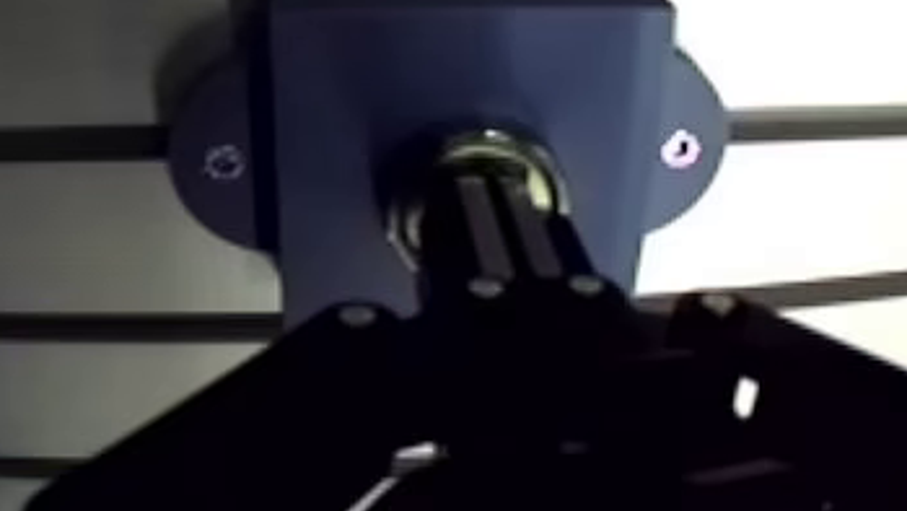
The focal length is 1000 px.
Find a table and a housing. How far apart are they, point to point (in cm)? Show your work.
Table: at (882, 14), depth ≈ 20.0 cm
Housing: at (387, 66), depth ≈ 17.7 cm
Gap in the image plane ≈ 11.8 cm
Depth gap = 20.0 - 17.7 = 2.3 cm
Total distance = √(gap in the image plane² + depth gap²) = √(11.8² + 2.3²) = 12.0 cm
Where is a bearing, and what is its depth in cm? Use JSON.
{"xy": [470, 162], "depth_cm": 17.7}
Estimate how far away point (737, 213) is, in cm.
22.2
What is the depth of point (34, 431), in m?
0.248
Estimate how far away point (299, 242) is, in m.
0.192
